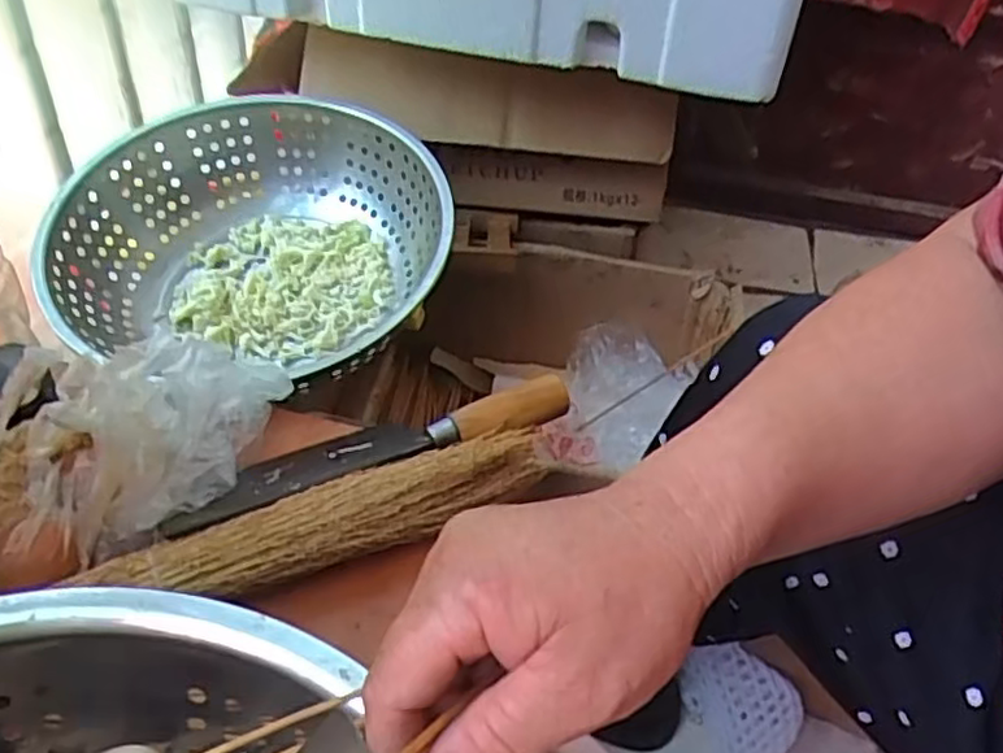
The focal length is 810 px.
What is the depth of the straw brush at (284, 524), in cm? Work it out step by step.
Opposite edges: (64, 586), (539, 445)
Physical size across the line of sight ≈ 29.6 cm
Size in the image = √((539 − 64)² + (586 − 445)²) = 495 px
Distance = focal length × physical size / size in the image = 810 × 29.6 / 495 = 48.4 cm
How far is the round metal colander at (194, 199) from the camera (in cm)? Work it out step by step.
Opposite edges: (33, 239), (454, 239)
Physical size across the line of sight ≈ 37.0 cm
Size in the image = 454 − 33 = 421 px
Distance = focal length × physical size / size in the image = 810 × 37.0 / 421 = 71.2 cm
